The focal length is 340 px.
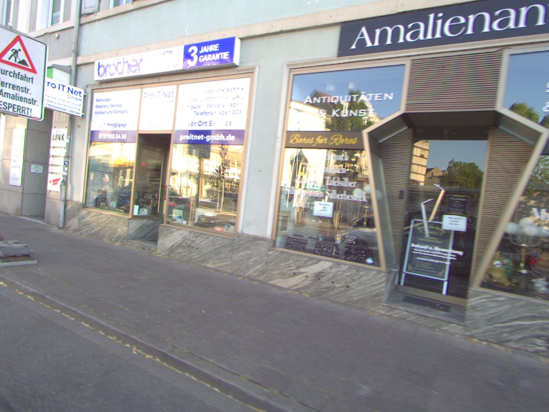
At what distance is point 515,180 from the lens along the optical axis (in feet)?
14.5

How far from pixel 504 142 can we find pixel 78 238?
8095 millimetres

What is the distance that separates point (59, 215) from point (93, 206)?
2.68ft

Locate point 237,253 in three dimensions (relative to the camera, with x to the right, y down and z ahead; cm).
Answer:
(-61, 76, 558)

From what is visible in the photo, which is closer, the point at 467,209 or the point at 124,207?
the point at 467,209

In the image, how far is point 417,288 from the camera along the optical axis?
5.52 meters

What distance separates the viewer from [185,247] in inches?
247

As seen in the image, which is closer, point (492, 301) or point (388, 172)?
point (492, 301)

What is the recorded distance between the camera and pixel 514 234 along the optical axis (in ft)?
14.2

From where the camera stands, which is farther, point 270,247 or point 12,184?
point 12,184

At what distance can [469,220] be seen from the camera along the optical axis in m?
4.78

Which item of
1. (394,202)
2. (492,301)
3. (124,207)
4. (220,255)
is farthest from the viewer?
(124,207)

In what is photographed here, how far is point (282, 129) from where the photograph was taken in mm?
5359

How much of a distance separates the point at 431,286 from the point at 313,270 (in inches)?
96.0

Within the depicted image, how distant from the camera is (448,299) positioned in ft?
15.8

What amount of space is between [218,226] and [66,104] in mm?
4481

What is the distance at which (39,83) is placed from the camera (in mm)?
5768

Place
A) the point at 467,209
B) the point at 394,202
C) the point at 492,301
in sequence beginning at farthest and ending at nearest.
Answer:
the point at 394,202 > the point at 467,209 > the point at 492,301

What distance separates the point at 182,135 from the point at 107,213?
2643mm

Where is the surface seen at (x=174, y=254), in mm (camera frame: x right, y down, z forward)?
(-1887, 882, 6389)

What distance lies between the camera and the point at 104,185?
8.56m

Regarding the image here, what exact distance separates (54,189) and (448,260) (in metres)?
9.08

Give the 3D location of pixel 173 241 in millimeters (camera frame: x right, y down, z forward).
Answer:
(-1901, 643, 6407)
